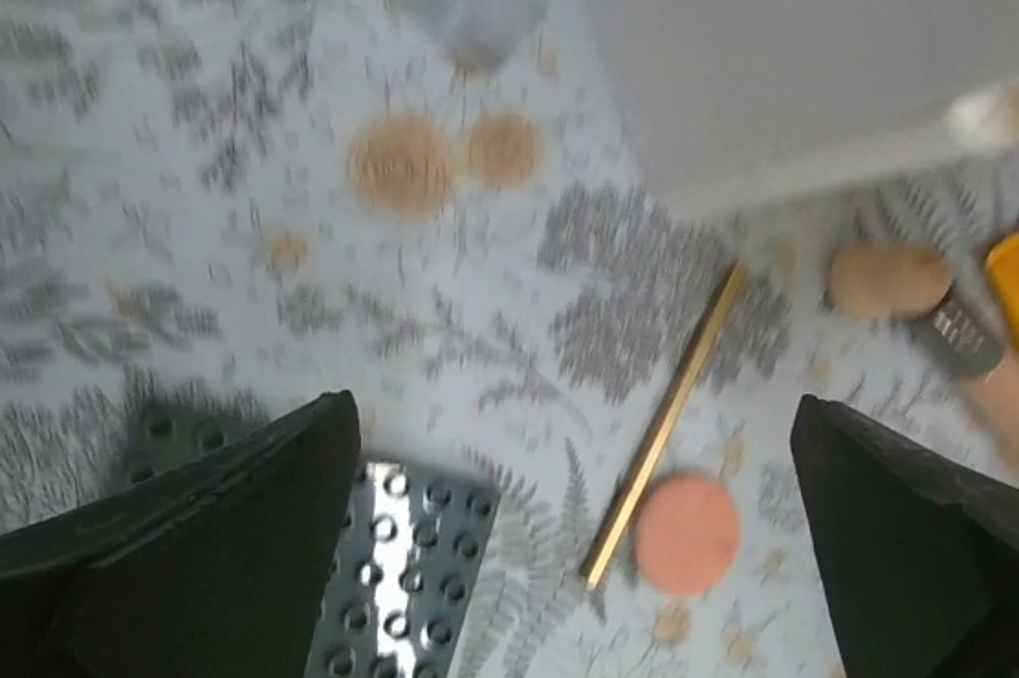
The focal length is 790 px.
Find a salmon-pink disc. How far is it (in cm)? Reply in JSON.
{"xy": [688, 519], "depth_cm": 33.6}
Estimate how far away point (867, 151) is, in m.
0.232
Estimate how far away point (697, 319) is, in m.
0.348
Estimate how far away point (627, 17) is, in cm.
30.3
